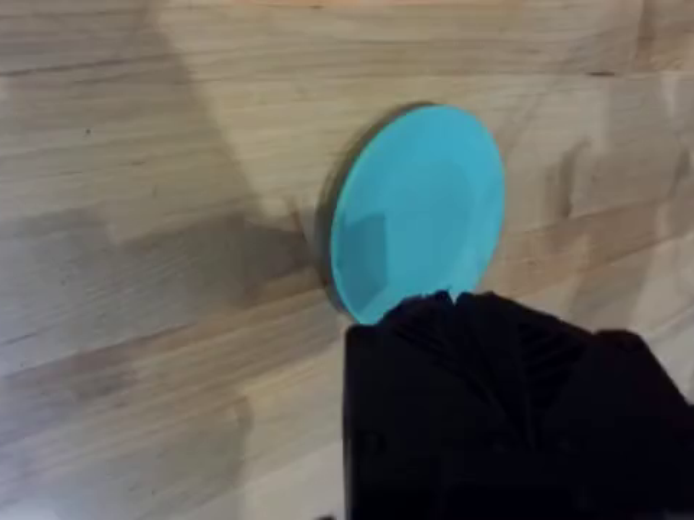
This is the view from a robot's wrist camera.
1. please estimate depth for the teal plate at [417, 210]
The depth is 0.259 m.
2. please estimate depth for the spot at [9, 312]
The depth is 0.167 m.
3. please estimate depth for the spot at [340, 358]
The depth is 0.263 m.
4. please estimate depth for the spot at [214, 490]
The depth is 0.239 m.
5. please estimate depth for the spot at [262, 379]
The depth is 0.237 m.
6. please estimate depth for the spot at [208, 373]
The depth is 0.219 m.
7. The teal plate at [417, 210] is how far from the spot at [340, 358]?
About 0.083 m apart.
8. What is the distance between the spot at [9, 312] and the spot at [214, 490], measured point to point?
About 0.124 m apart.
